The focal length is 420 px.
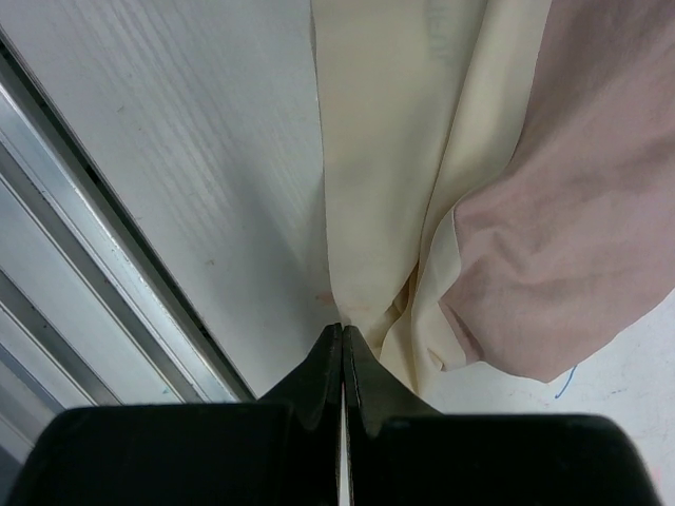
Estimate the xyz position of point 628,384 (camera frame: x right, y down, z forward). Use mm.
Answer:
(144, 64, 210)

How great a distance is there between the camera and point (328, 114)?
0.141 meters

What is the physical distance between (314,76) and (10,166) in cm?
10.2

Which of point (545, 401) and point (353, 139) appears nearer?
point (353, 139)

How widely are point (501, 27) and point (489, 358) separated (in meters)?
0.116

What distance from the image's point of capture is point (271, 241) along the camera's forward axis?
15.5 cm

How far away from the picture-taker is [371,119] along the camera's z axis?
144 mm

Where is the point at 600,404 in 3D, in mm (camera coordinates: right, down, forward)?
(132, 75, 212)

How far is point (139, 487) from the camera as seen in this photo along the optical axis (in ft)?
0.099

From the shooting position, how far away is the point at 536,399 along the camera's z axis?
204 millimetres

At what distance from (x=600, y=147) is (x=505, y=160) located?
0.033m

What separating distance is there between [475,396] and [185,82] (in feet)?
0.588

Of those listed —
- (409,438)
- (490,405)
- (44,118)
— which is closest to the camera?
(409,438)

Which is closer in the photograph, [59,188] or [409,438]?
[409,438]

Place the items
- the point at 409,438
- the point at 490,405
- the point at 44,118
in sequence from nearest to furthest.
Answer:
the point at 409,438 < the point at 44,118 < the point at 490,405

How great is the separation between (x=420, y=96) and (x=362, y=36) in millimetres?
27

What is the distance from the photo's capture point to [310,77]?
13.6 centimetres

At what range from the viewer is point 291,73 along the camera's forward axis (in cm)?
13.5

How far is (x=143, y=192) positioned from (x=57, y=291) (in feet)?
0.159

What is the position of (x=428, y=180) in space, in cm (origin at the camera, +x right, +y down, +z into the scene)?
(2.9, -2.8, 14.5)

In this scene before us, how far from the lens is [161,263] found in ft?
0.496

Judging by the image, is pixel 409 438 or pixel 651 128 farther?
pixel 651 128

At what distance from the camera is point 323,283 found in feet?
0.537
